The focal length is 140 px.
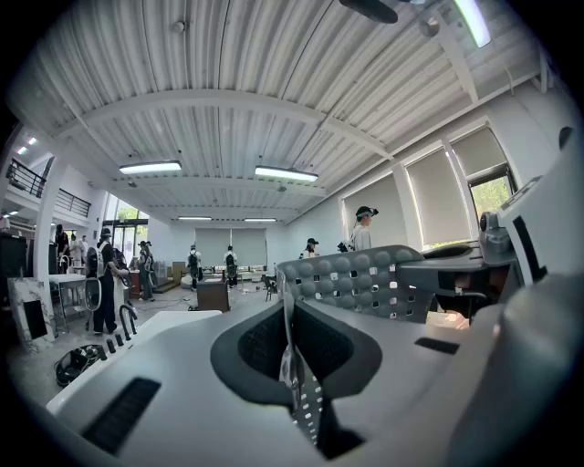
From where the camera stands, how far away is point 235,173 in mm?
2616

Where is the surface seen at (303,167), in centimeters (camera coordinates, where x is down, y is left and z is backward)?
(-134.1, -25.6, -266.4)

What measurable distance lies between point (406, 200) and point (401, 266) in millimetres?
2629

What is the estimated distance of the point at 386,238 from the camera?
245.1 cm

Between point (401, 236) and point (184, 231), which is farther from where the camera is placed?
point (184, 231)

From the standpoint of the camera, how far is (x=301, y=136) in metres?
1.872

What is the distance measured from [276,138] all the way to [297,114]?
25.98 inches

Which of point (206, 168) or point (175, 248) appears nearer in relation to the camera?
point (206, 168)

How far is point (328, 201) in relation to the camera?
3935mm

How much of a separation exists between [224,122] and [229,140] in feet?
1.125

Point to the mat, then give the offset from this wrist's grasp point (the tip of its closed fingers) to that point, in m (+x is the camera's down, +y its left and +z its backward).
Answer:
(365, 278), offset (0.014, -0.100, -0.071)

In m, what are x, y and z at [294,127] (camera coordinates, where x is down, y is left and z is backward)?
(-1.518, -0.048, -1.697)

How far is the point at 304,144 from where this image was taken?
6.727ft

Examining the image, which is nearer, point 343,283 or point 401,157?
point 343,283

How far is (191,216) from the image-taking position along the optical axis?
4017mm

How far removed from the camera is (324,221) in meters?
4.152

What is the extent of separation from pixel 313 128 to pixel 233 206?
356.8 cm

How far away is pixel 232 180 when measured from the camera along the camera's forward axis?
107.71 inches
